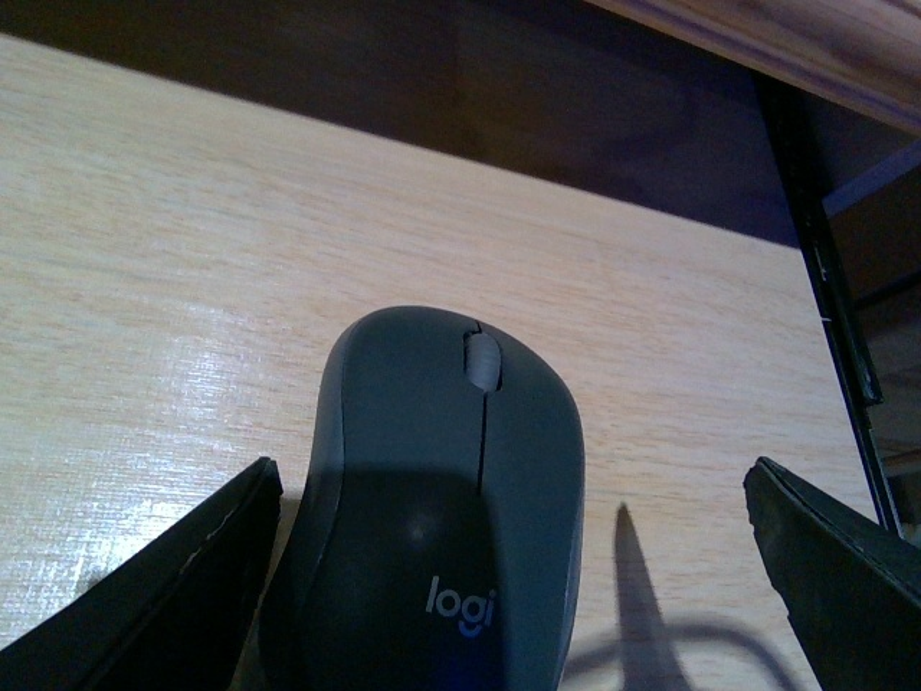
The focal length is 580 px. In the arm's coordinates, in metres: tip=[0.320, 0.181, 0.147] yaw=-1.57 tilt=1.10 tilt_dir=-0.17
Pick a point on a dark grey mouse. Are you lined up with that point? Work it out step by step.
Dark grey mouse: at (433, 491)
Going straight down, the gripper lands at: (505, 480)
Offset right in the image ≈ -0.014 m
Offset up in the image ≈ -0.004 m
Image right, in the arm's axes = (cos(yaw), sin(yaw)) = (cos(-1.57), sin(-1.57)) = (0.001, -1.000)
Image up, in the arm's axes = (-sin(yaw), cos(yaw)) = (1.000, 0.001)
Move = offset right · image right + offset up · image up = -0.014 · (0.001, -1.000) + (-0.004) · (1.000, 0.001) = (-0.004, 0.014) m
Target = tip + move = (0.320, 0.181) + (-0.004, 0.014) = (0.316, 0.195) m
Length of the move = √((-0.004)² + 0.014²) = 0.015 m
Lined up (within 0.02 m)? 0.015 < 0.02, so yes
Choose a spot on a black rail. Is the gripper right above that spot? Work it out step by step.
Black rail: at (828, 275)
Going straight down, the gripper lands at: (505, 480)
Offset right in the image ≈ 0.146 m
Offset up in the image ≈ 0.106 m
Image right, in the arm's axes = (cos(yaw), sin(yaw)) = (cos(-1.57), sin(-1.57)) = (0.001, -1.000)
Image up, in the arm's axes = (-sin(yaw), cos(yaw)) = (1.000, 0.001)
Move = offset right · image right + offset up · image up = 0.146 · (0.001, -1.000) + 0.106 · (1.000, 0.001) = (0.106, -0.146) m
Target = tip + move = (0.320, 0.181) + (0.106, -0.146) = (0.426, 0.035) m
Length of the move = √(0.106² + (-0.146)²) = 0.180 m
Lined up (within 0.02 m)? 0.180 ≥ 0.02, so no
